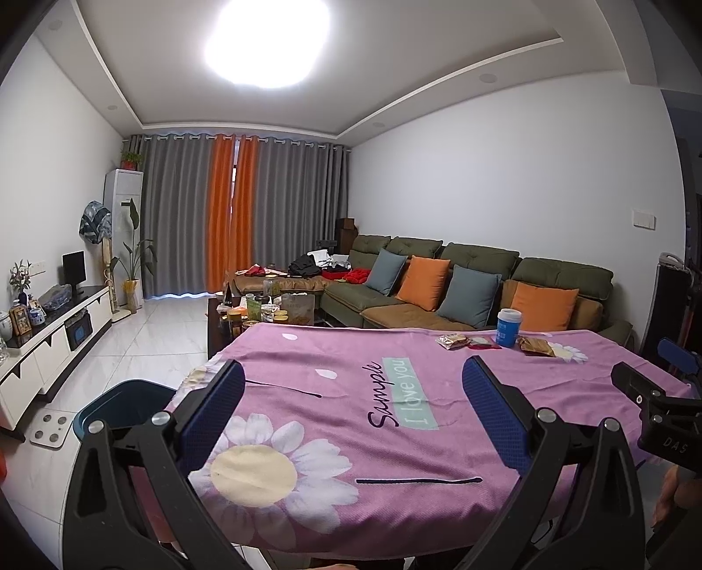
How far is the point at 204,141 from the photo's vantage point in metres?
2.926

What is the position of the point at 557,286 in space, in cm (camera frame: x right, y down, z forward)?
(120.4, 1.5, 126.2)

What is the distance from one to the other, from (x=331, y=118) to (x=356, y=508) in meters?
3.687

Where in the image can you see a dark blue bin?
[119, 406]

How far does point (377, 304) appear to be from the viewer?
204.3 centimetres

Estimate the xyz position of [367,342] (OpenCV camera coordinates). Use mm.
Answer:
(27, 116, 526)

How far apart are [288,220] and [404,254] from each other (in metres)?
1.986

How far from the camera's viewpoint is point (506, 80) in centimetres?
146.8

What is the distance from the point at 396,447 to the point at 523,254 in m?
1.941

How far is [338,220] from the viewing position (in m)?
4.006

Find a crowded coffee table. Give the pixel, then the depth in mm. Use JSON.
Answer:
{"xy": [263, 314], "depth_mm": 1266}

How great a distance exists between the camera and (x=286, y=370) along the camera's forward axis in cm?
38.8

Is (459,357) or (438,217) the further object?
(438,217)

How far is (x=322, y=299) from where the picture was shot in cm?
260.9

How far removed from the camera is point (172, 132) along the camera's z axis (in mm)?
2610

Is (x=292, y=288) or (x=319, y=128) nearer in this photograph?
(x=292, y=288)

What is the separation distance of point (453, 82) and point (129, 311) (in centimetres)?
405.1

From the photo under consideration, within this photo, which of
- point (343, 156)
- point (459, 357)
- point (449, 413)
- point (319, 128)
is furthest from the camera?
point (343, 156)

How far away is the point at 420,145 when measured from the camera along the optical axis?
8.714ft
